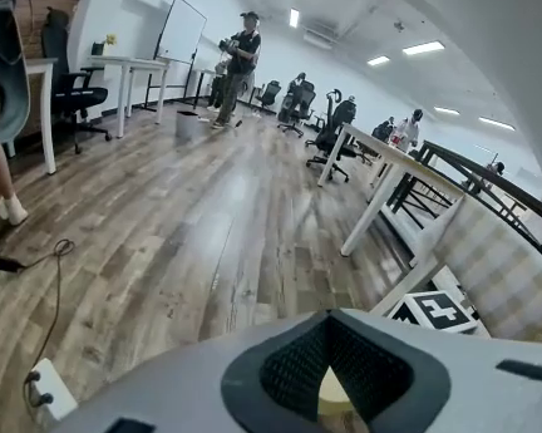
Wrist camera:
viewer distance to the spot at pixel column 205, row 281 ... 33.3 in
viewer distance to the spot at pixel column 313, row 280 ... 38.9 in
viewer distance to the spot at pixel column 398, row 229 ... 64.9 in
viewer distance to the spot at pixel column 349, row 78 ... 187.9 in
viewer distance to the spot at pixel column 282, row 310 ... 31.9 in
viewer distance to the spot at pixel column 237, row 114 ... 171.5 in
